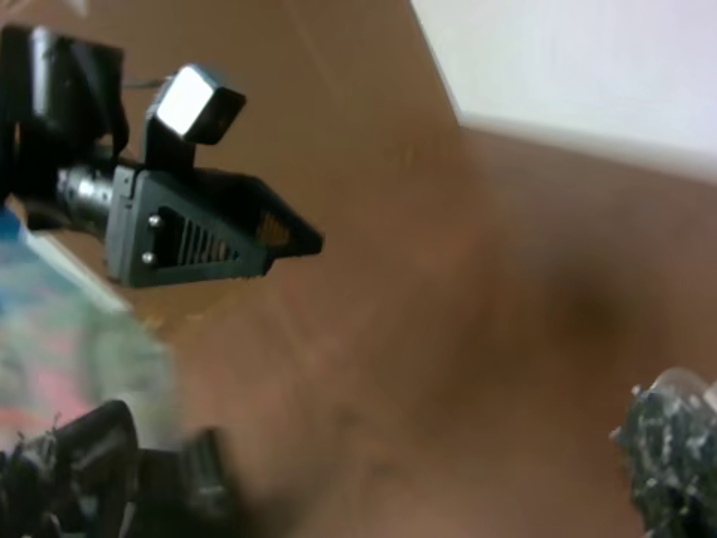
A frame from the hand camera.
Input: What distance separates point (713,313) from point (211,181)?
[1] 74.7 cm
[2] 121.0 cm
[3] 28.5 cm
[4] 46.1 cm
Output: 4
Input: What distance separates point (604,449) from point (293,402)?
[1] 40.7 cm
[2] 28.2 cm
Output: 1
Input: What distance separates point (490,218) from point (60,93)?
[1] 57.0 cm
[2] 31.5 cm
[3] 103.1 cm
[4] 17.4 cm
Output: 1
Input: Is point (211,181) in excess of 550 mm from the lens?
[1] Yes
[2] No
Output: 2
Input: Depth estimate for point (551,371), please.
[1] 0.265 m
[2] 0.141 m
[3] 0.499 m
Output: 3
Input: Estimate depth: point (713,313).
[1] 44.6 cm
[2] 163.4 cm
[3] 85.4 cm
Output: 1
